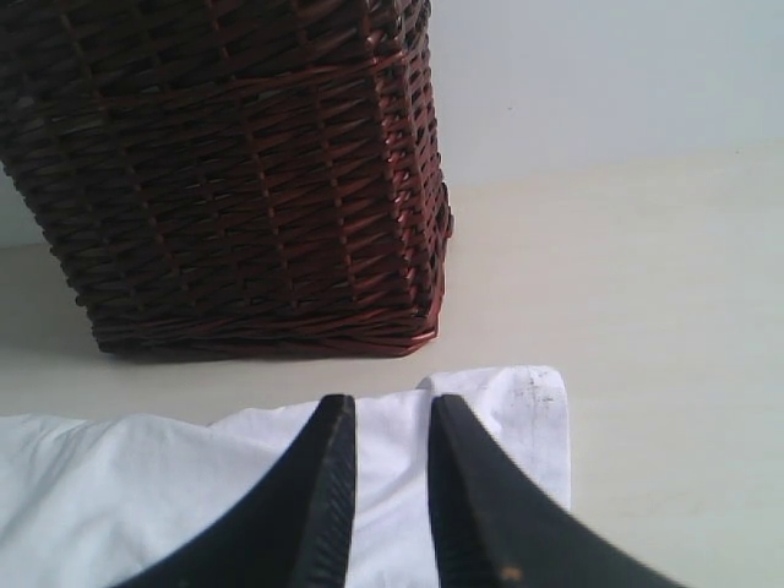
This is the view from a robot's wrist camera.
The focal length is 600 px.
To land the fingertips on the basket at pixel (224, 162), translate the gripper ten centimetres to the left, one centimetre up and twenty-six centimetres forward.
